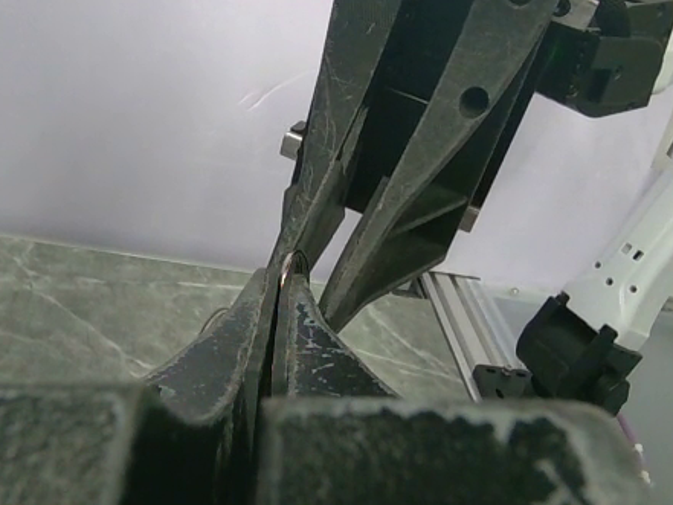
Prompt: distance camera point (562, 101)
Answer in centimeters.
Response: Estimated at 28.6 centimeters.

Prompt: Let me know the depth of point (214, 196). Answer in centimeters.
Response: It's about 73.1 centimeters away.

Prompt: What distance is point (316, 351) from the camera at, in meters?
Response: Close to 0.094 meters.

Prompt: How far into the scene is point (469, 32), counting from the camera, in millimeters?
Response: Estimated at 167 millimeters.

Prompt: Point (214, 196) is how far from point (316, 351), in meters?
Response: The distance is about 0.659 meters.

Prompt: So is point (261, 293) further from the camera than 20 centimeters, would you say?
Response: Nope

